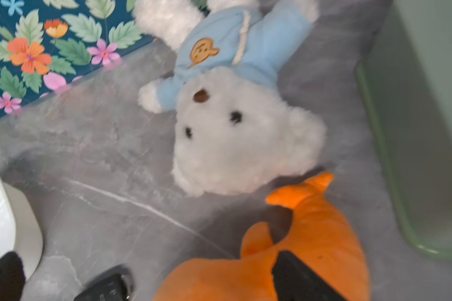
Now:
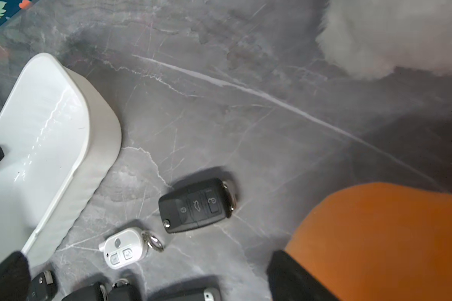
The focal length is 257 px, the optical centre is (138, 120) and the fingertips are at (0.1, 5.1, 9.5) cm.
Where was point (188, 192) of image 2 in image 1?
[96, 288]
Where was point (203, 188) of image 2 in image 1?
[107, 282]
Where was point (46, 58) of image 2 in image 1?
out of view
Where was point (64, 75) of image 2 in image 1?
[2, 193]
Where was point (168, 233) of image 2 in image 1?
out of view
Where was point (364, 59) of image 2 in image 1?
[191, 186]
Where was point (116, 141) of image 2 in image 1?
[36, 252]
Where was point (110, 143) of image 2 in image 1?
[30, 254]
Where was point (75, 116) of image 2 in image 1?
[2, 229]
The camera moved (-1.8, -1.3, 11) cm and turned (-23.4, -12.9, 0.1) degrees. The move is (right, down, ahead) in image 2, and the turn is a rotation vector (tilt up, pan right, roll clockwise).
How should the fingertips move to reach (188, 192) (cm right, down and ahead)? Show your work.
Same point in image 1: (96, 288)
Lens distortion: small
Without the rotation = (96, 288) rotated by (23.4, 12.9, -0.1) degrees = (157, 163)
Shift in x = 157 − 188 = -31 px
Pixels from centre = 157 − 138 = 19 px
Depth = (focal length × move right − pixels from centre × move ahead) / shift = (257 × (-1.8) − 19 × 11) / (-31) = (-462.6 − 209) / (-31) = -671.6 / (-31) = 21.7 cm
Right of the camera ≈ 4.2 cm
Down from the camera ≈ 5.7 cm
From the fingertips = (right, down, depth) − fingertips = (4.2, 5.7, 21.7) − (0.1, 5.1, 9.5) = (4.1, 0.6, 12.2) cm
Is that point where the fingertips would close? no
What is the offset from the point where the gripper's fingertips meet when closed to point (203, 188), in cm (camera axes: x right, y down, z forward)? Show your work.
Same point in image 1: (107, 282)
Lens distortion: small
Without the rotation = (107, 282) rotated by (23.4, 12.9, -0.1) degrees = (166, 160)
Shift in x = 166 − 203 = -37 px
Pixels from centre = 166 − 138 = 28 px
Depth = (focal length × move right − pixels from centre × move ahead) / shift = (257 × (-1.8) − 28 × 11) / (-37) = (-462.6 − 308) / (-37) = -770.6 / (-37) = 20.8 cm
Right of the camera ≈ 5.3 cm
Down from the camera ≈ 5.1 cm
From the fingertips = (right, down, depth) − fingertips = (5.3, 5.1, 20.8) − (0.1, 5.1, 9.5) = (5.2, 0.0, 11.3) cm
Is that point where the fingertips would close? no
